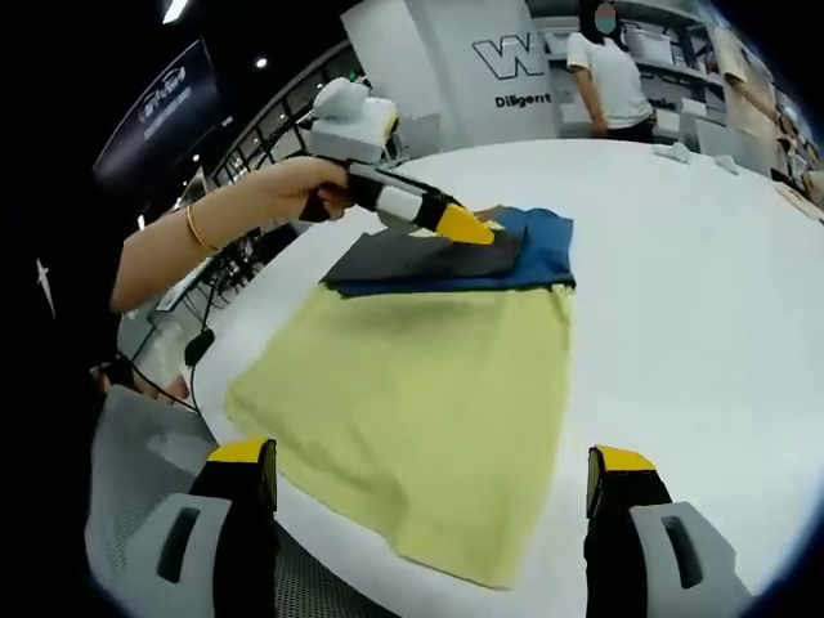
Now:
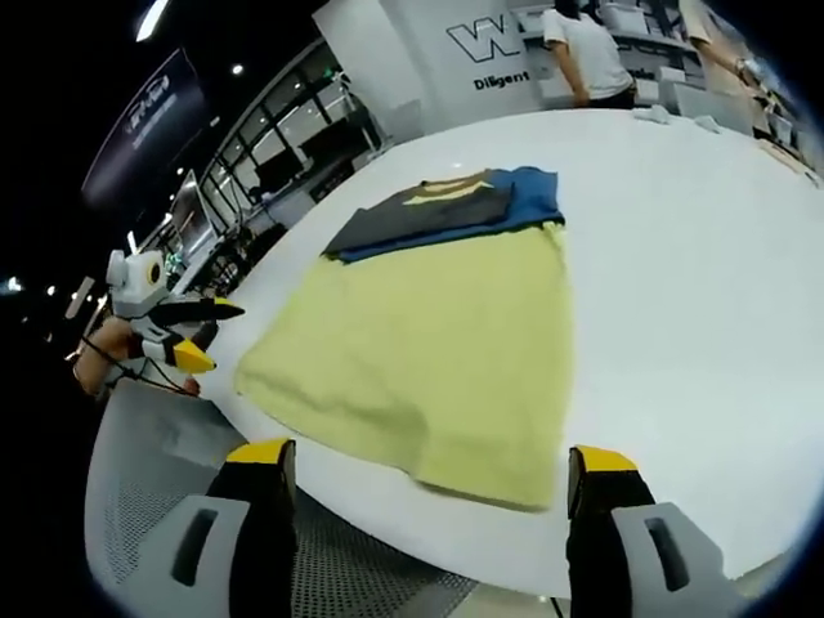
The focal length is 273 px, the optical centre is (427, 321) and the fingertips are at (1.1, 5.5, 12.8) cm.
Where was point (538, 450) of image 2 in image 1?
[512, 536]
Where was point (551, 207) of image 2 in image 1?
[563, 267]
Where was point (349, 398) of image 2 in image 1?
[333, 452]
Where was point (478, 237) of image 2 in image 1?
[482, 292]
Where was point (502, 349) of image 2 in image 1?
[490, 432]
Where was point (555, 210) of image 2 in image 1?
[567, 271]
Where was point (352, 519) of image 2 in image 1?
[332, 568]
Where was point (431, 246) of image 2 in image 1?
[433, 294]
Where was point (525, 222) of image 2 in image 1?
[534, 281]
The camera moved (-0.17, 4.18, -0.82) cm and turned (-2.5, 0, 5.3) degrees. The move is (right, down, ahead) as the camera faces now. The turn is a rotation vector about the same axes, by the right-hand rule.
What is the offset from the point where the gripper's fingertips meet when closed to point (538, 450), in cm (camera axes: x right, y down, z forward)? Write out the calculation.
Match in image 1: (512, 536)
Lens distortion: too large to triangulate
Depth by eye ≈ 12.3 cm
Right of the camera ≈ 5.9 cm
Down from the camera ≈ 6.7 cm
From the fingertips = (right, down, depth) − fingertips = (5.9, 6.7, 12.3) − (1.1, 5.5, 12.8) = (4.8, 1.2, -0.5) cm
If I closed now, would that point be between the fingertips? maybe
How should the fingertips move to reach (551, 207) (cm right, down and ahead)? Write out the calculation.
Match in image 1: (563, 267)
Lens distortion: too large to triangulate
Depth by eye ≈ 24.2 cm
Right of the camera ≈ 12.8 cm
Down from the camera ≈ -11.7 cm
From the fingertips = (right, down, depth) − fingertips = (12.8, -11.7, 24.2) − (1.1, 5.5, 12.8) = (11.7, -17.2, 11.4) cm
If I closed now, would that point be between the fingertips? no
